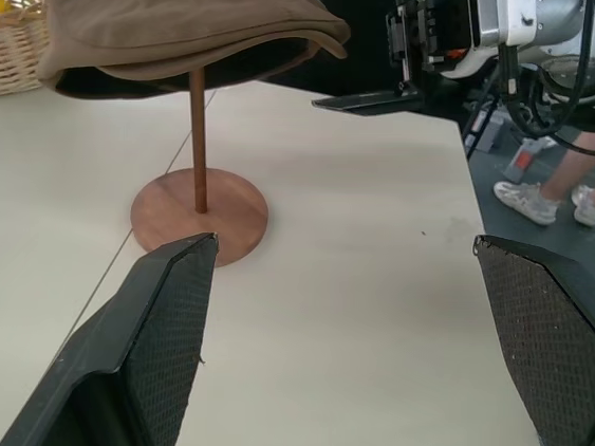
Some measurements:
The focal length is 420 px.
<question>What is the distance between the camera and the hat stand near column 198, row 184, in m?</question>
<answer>It's about 0.388 metres away.</answer>
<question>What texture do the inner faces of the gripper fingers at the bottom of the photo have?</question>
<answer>They have a fine, grid-like textured surface.</answer>
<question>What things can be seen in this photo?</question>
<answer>A brown cap on a wooden stand, part of a wicker basket, a pale tabletop, black gripper fingers, another robot arm with cables, and a person's feet in white shoes.</answer>
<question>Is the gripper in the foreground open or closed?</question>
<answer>Open, holding nothing</answer>
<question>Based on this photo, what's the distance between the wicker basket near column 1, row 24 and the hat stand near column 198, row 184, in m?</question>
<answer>Straight line: 0.309 metres.</answer>
